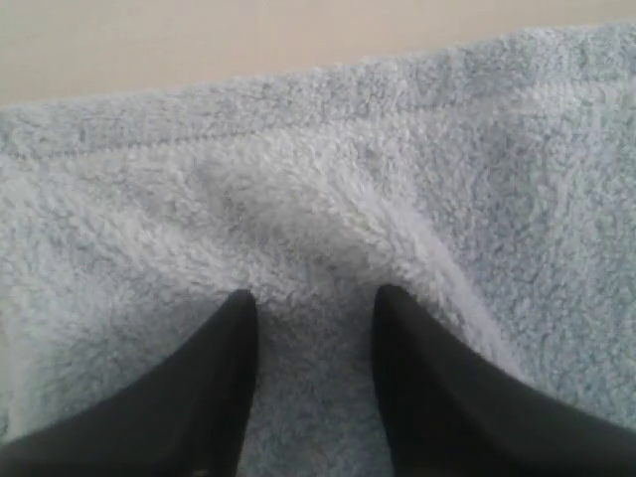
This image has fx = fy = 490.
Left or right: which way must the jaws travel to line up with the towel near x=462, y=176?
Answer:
Right
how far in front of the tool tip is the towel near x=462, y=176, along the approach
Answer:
Approx. 20 millimetres
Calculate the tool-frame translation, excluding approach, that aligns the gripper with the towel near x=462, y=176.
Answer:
Right by 36 millimetres, up by 37 millimetres
